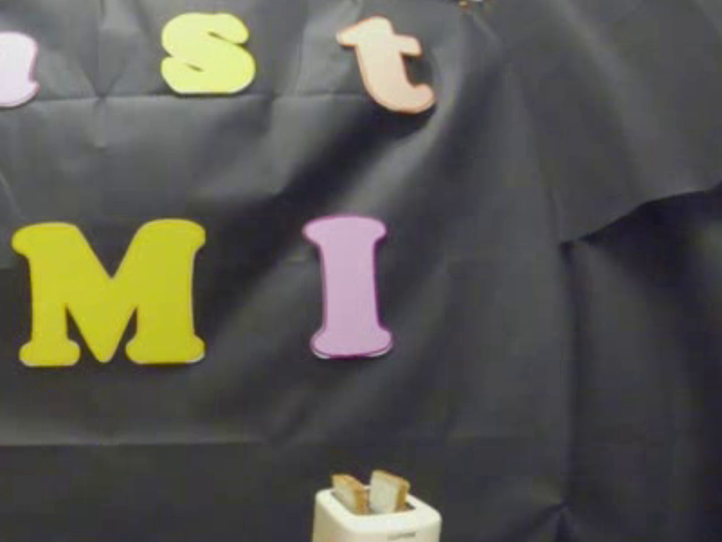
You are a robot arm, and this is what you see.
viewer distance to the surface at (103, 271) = 101.3 centimetres
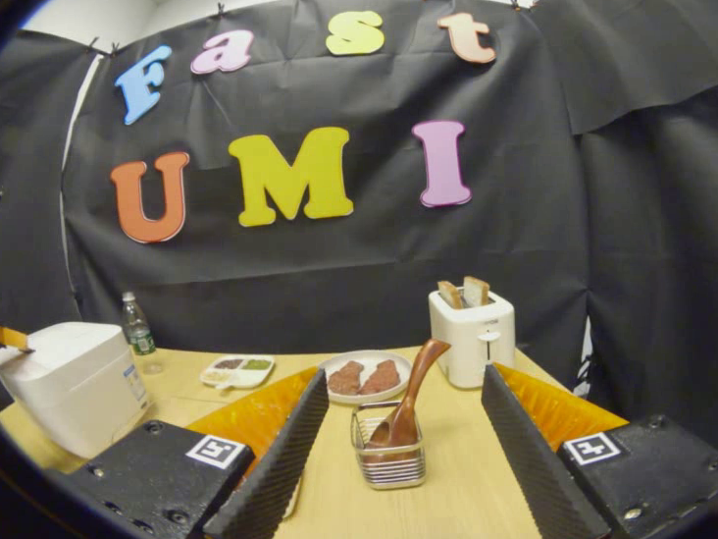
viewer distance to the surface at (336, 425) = 45.6 centimetres
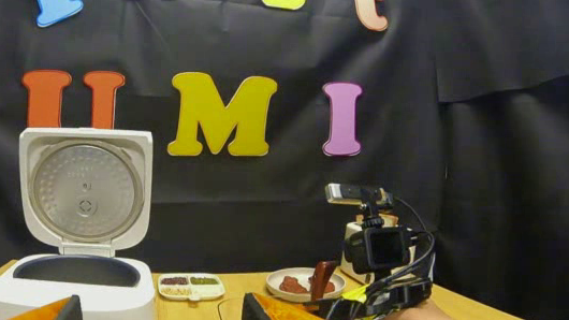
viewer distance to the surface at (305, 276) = 85.4 centimetres
